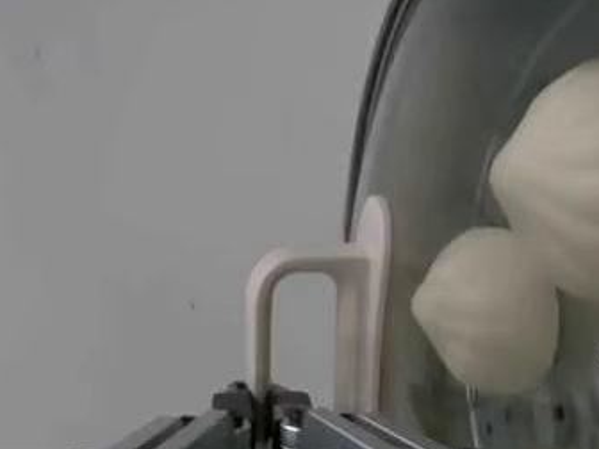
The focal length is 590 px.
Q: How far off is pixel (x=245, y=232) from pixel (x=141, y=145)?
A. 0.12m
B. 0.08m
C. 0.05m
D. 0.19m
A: A. 0.12m
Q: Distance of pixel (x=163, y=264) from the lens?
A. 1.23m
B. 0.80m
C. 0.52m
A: C. 0.52m
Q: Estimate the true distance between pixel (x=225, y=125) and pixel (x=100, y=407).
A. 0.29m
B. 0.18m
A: A. 0.29m
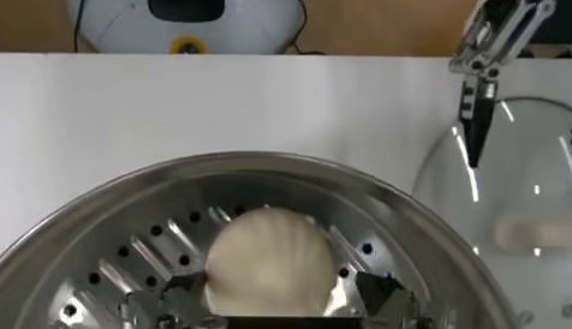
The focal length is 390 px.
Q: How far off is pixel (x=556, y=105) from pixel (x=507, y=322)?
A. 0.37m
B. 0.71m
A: A. 0.37m
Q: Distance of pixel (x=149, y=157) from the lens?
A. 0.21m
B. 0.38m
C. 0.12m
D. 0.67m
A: B. 0.38m
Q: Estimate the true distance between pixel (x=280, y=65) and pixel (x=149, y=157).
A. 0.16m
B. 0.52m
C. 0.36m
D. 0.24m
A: A. 0.16m
